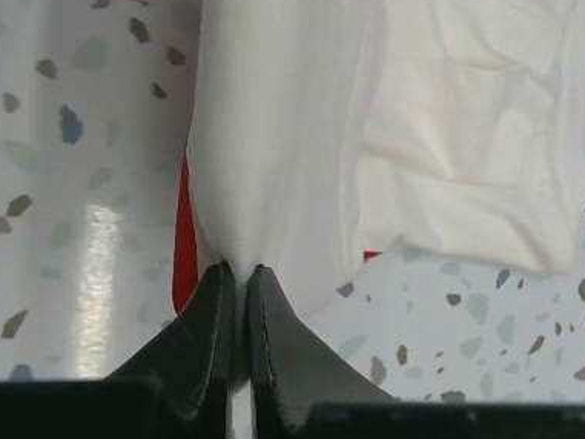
Prompt: What's the depth of the point at 286,336 in this frame?
Response: 9.9 cm

Prompt: Does the point at 393,8 fall at a range of less than 60 cm from the camera? Return a boolean.
Response: True

Prompt: Kindly provide the distance between the point at 155,224 and the point at 393,8.
Response: 18.5 cm

Prompt: How far is the point at 578,95 from where the picture was taken?
Response: 43.4 cm

Prompt: which of the point at 26,63 and the point at 501,231 does the camera see from farther away
Response: The point at 501,231

Prompt: What distance is the point at 419,172 from the camera at?
Response: 37.5 cm

